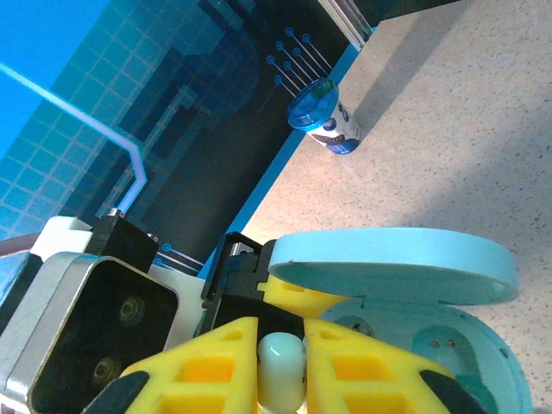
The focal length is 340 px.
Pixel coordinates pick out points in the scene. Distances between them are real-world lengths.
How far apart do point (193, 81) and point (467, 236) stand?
664 mm

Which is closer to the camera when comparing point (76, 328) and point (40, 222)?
point (76, 328)

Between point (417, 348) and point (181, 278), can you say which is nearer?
point (417, 348)

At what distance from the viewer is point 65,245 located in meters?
0.120

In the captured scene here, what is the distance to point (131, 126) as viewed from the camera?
0.614 metres

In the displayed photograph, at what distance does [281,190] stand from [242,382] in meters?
0.615

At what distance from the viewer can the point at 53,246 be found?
0.123 metres

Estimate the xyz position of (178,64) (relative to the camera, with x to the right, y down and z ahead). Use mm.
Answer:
(-183, -272, 625)

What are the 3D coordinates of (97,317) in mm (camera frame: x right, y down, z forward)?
(-51, 30, 94)

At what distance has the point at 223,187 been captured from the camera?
735 mm

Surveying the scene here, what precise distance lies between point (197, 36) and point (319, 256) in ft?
2.181

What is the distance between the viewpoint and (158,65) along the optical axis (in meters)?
0.609

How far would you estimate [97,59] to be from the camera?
56.1 centimetres

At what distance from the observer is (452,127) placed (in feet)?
1.478

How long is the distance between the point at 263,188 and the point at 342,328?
662mm

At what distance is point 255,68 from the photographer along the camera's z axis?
2.289 ft

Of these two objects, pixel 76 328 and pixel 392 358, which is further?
pixel 76 328
